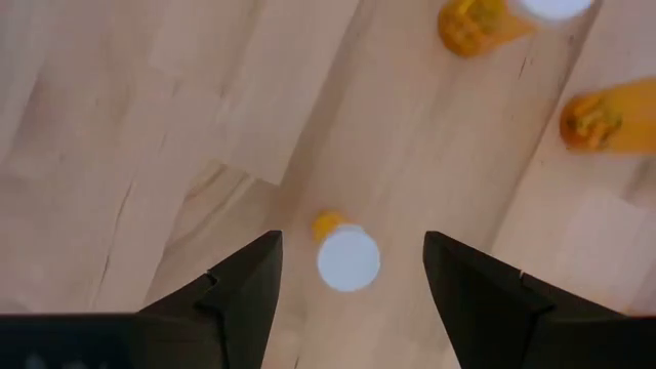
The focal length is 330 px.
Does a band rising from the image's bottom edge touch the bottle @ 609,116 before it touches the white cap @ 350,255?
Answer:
No.
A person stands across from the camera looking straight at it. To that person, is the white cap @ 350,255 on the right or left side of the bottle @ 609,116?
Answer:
Right.
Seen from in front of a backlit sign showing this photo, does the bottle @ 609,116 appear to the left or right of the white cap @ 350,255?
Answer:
Right.
